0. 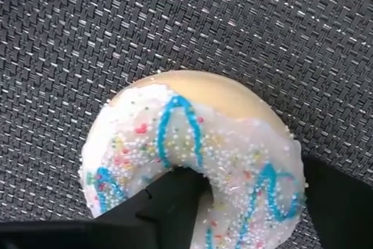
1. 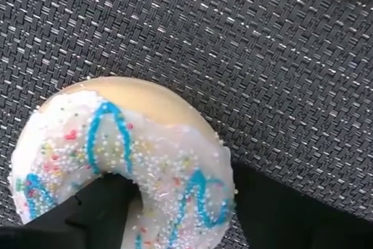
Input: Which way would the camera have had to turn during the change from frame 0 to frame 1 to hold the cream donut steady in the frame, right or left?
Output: Left.
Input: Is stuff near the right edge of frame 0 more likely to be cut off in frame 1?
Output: No.
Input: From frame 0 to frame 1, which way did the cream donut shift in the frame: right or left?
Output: Left.
